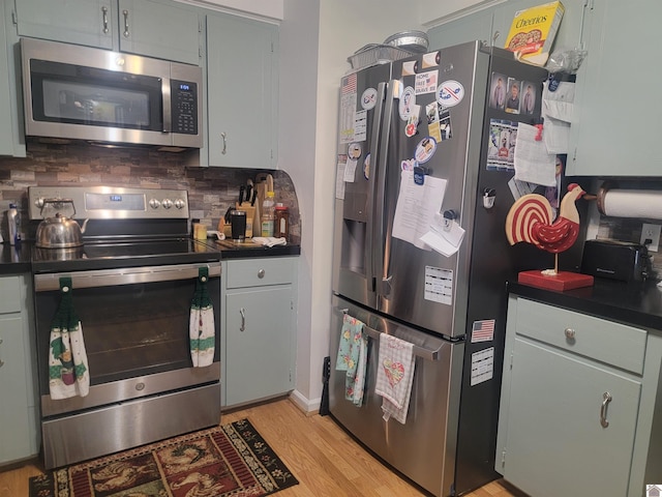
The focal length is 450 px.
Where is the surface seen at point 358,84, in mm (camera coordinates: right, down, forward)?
(129, -769, 2113)

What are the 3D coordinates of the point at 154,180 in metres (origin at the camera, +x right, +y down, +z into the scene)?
(-1.03, -0.40, 2.64)

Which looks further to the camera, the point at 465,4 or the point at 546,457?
the point at 465,4

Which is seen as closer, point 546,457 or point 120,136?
point 546,457

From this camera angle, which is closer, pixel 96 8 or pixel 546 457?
pixel 546 457

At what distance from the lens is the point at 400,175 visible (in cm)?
190

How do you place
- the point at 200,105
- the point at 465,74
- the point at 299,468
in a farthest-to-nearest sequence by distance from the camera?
the point at 200,105, the point at 299,468, the point at 465,74

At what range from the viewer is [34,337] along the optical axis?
1923 mm

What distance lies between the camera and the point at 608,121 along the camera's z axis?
1.75 metres

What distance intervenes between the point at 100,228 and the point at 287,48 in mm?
1433

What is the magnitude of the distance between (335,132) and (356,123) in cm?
28

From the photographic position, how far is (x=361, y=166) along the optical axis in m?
2.11

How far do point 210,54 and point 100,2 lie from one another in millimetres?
547

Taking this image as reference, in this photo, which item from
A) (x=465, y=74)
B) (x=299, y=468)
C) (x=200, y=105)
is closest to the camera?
(x=465, y=74)

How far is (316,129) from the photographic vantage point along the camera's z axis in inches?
92.1

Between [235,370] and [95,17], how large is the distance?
1.89 m

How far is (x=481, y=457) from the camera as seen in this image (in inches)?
76.0

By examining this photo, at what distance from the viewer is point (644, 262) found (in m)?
1.87

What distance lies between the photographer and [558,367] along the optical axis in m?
1.67

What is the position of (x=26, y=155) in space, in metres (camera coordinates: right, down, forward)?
(-1.49, -0.45, 2.20)

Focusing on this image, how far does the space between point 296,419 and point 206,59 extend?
202cm

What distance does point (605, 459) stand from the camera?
5.09 ft

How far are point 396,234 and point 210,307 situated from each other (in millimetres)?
984
